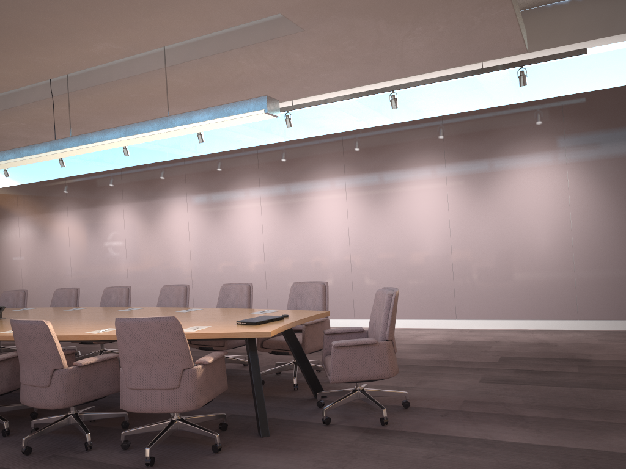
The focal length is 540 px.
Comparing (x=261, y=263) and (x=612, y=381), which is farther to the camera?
(x=261, y=263)

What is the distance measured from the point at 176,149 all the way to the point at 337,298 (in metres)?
4.35

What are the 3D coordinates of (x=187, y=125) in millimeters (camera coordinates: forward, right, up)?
(4604, -1067, 927)

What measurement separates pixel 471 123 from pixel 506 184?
3.22 ft

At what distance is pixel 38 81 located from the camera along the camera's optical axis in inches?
207

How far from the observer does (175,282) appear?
9.95m

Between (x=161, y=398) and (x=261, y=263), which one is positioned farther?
(x=261, y=263)

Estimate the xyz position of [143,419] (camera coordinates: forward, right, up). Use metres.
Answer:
(4.45, -1.39, -1.52)

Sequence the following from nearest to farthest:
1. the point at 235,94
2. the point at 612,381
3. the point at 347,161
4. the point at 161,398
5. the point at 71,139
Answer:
the point at 161,398, the point at 612,381, the point at 71,139, the point at 235,94, the point at 347,161

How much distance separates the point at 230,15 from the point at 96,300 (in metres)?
8.28

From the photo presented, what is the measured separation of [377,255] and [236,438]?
4.73m

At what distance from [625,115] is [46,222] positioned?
1071cm

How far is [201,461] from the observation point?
3.47 metres

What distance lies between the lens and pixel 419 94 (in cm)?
821

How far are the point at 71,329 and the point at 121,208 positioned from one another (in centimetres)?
622

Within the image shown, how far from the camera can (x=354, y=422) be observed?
403cm

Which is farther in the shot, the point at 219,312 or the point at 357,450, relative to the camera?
the point at 219,312

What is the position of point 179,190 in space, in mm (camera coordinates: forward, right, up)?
(9868, -2431, 807)

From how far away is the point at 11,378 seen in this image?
4378 millimetres

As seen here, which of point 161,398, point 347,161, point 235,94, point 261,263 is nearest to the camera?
point 161,398

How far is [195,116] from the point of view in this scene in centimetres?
456

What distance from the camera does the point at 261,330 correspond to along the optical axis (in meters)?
3.92

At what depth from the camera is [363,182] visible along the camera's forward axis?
27.2ft
